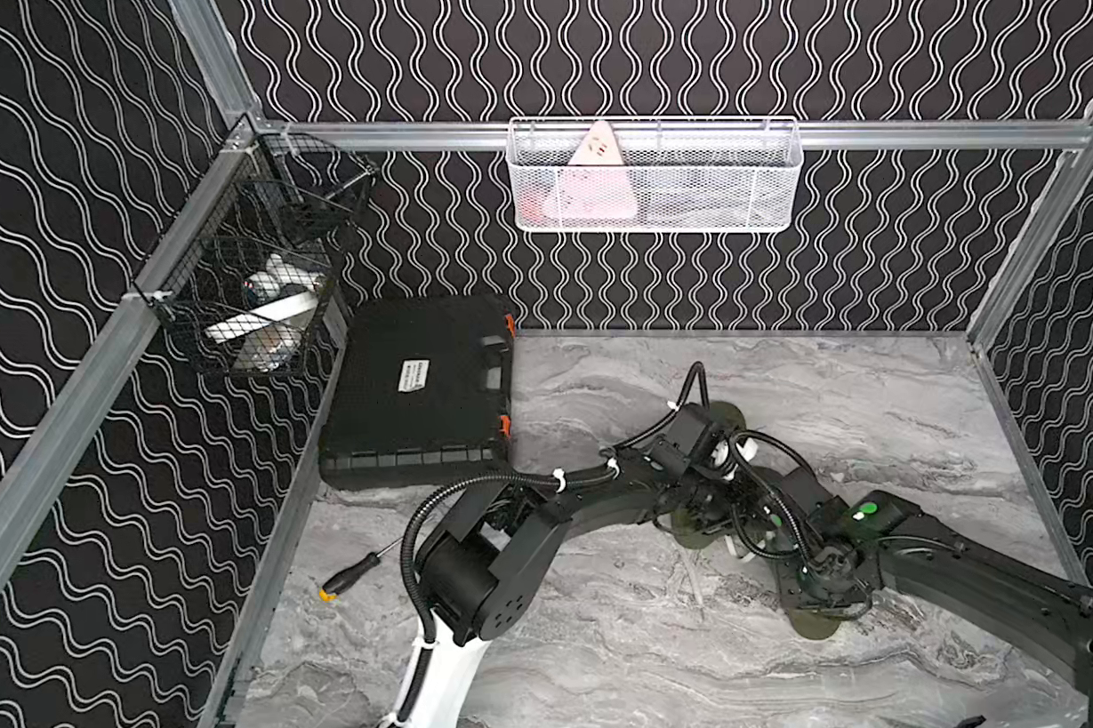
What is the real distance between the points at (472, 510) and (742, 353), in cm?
74.6
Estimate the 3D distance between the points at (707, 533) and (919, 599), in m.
0.337
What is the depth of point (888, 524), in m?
0.611
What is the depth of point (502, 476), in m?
0.576
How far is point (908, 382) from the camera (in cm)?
116.9
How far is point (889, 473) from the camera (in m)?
1.044
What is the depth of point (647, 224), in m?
0.932
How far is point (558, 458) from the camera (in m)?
1.059
